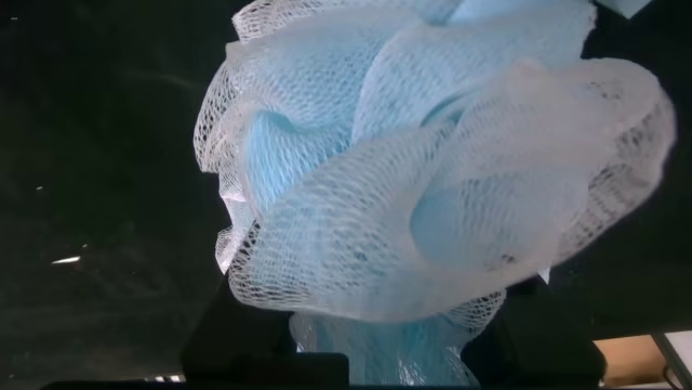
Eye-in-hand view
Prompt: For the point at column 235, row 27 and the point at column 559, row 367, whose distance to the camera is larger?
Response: the point at column 235, row 27

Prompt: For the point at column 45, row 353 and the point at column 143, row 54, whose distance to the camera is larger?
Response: the point at column 45, row 353

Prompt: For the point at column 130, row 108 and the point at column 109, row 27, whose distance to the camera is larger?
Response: the point at column 130, row 108

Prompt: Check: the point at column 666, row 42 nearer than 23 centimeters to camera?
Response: yes

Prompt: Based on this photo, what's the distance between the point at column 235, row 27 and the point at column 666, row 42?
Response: 14.7 centimeters

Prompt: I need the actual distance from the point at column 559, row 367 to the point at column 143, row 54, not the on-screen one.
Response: 14.7 centimeters

